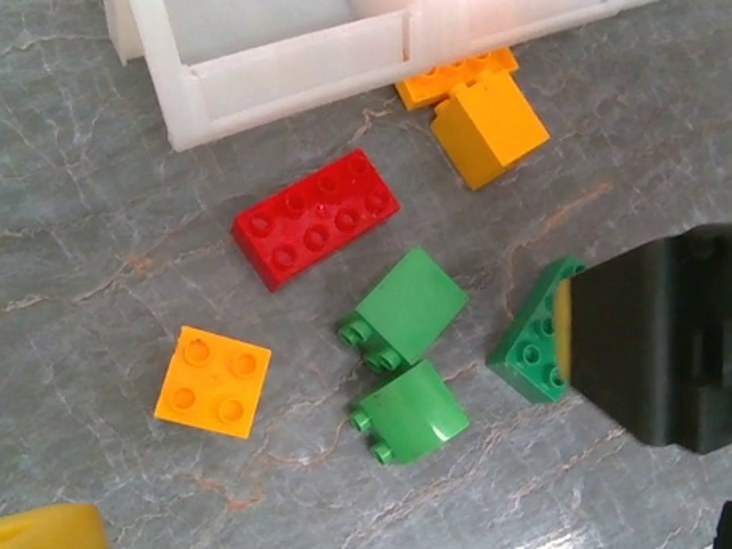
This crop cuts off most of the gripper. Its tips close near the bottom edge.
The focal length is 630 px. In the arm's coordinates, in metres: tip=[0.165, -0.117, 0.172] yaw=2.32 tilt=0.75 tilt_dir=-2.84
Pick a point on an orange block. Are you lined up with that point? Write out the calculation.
Orange block: pixel (488, 126)
Going straight down, the gripper lands at: (253, 475)
Offset right in the image ≈ 0.094 m
Offset up in the image ≈ 0.148 m
Image right, in the arm's axes = (cos(yaw), sin(yaw)) = (cos(2.32), sin(2.32)) = (-0.681, 0.732)
Image up, in the arm's axes = (-sin(yaw), cos(yaw)) = (-0.732, -0.681)
Move = offset right × image right + offset up × image up = 0.094 × (-0.681, 0.732) + 0.148 × (-0.732, -0.681) = (-0.172, -0.032) m
New position = tip + move = (0.165, -0.117) + (-0.172, -0.032) = (-0.007, -0.149) m
Distance to move = √((-0.172)² + (-0.032)²) = 0.175 m
Lined up (within 0.02 m)? 0.175 ≥ 0.02, so no
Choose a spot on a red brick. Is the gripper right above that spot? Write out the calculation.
Red brick: pixel (316, 216)
Going straight down, the gripper lands at: (253, 475)
Offset right in the image ≈ 0.020 m
Offset up in the image ≈ 0.103 m
Image right, in the arm's axes = (cos(yaw), sin(yaw)) = (cos(2.32), sin(2.32)) = (-0.681, 0.732)
Image up, in the arm's axes = (-sin(yaw), cos(yaw)) = (-0.732, -0.681)
Move = offset right × image right + offset up × image up = 0.020 × (-0.681, 0.732) + 0.103 × (-0.732, -0.681) = (-0.089, -0.056) m
New position = tip + move = (0.165, -0.117) + (-0.089, -0.056) = (0.076, -0.173) m
Distance to move = √((-0.089)² + (-0.056)²) = 0.105 m
Lined up (within 0.02 m)? 0.105 ≥ 0.02, so no
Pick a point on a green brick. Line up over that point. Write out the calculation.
Green brick: pixel (536, 335)
Going straight down, the gripper lands at: (253, 475)
Offset right in the image ≈ 0.119 m
Offset up in the image ≈ 0.057 m
Image right, in the arm's axes = (cos(yaw), sin(yaw)) = (cos(2.32), sin(2.32)) = (-0.681, 0.732)
Image up, in the arm's axes = (-sin(yaw), cos(yaw)) = (-0.732, -0.681)
Move = offset right × image right + offset up × image up = 0.119 × (-0.681, 0.732) + 0.057 × (-0.732, -0.681) = (-0.123, 0.048) m
New position = tip + move = (0.165, -0.117) + (-0.123, 0.048) = (0.042, -0.069) m
Distance to move = √((-0.123)² + 0.048²) = 0.132 m
Lined up to begin with (within 0.02 m)? 0.132 ≥ 0.02, so no
